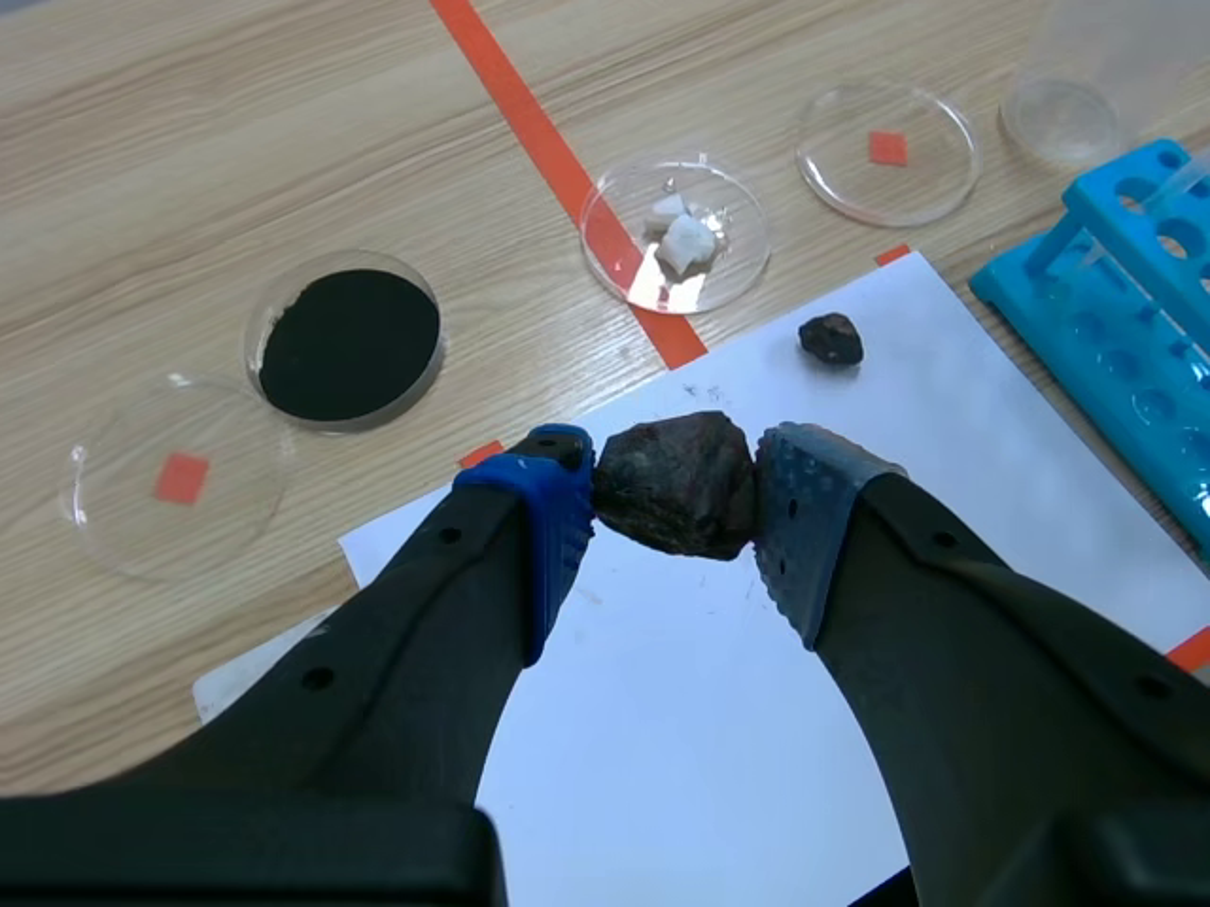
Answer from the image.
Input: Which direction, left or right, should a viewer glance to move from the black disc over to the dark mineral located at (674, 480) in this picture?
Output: Right.
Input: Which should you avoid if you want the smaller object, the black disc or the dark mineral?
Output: The black disc.
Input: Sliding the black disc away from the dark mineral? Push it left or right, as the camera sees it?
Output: Left.
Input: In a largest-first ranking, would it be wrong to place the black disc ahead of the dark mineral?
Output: No.
